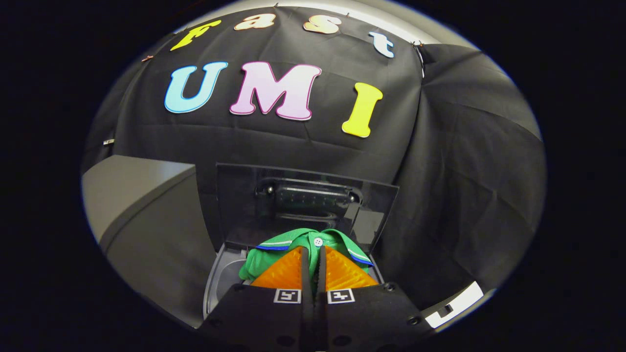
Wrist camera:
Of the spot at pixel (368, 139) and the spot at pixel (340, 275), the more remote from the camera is the spot at pixel (368, 139).
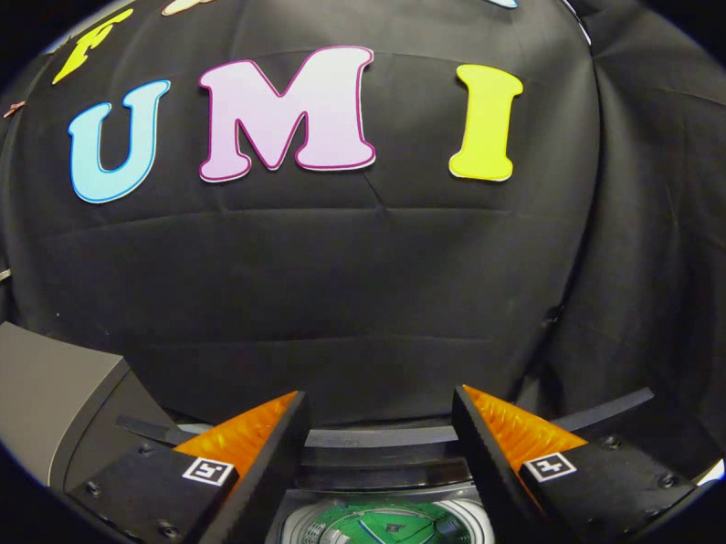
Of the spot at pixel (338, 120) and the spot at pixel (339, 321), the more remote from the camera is the spot at pixel (339, 321).
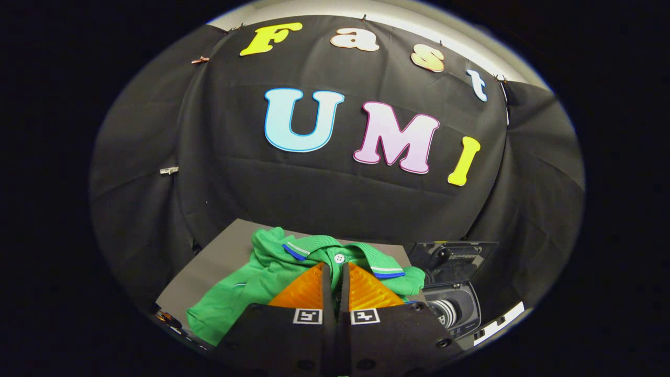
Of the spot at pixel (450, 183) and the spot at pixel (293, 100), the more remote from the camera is the spot at pixel (450, 183).
